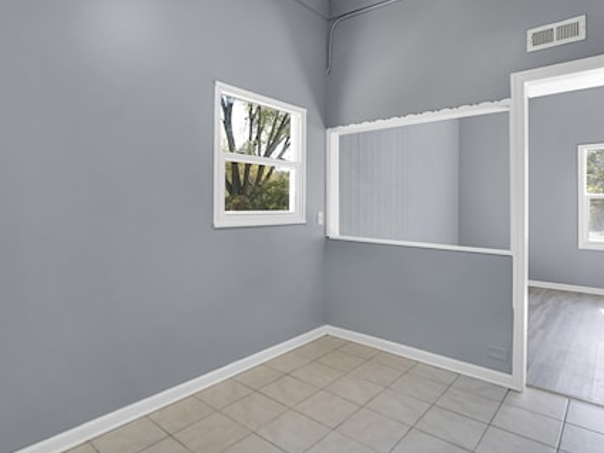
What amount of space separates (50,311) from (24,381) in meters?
0.34

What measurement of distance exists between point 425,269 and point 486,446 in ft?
4.31

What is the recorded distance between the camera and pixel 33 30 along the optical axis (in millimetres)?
1727

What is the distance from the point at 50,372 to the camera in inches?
74.0

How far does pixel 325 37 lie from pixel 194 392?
10.7 feet

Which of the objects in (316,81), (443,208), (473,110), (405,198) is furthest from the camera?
(443,208)

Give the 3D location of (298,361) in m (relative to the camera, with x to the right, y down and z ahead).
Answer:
(-0.03, 1.09, 3.06)

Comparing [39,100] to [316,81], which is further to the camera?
[316,81]

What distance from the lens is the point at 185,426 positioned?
2165 millimetres

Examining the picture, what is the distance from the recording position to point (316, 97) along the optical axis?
11.4 ft

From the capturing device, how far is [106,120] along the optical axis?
6.58 feet

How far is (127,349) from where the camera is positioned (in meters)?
2.17

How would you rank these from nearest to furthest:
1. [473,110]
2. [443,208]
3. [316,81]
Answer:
[473,110], [316,81], [443,208]

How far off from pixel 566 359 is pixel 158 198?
135 inches

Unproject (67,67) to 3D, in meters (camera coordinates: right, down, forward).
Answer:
(-1.21, -0.82, 1.85)

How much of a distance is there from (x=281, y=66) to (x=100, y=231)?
6.47 feet

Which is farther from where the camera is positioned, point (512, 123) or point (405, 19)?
point (405, 19)

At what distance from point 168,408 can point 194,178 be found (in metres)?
1.47

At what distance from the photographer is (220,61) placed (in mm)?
2574

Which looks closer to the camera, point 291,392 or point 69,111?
point 69,111

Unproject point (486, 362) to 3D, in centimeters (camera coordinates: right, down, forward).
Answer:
(134, 99, 277)

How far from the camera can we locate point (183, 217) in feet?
7.90

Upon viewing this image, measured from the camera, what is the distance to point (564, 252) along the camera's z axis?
18.5 feet
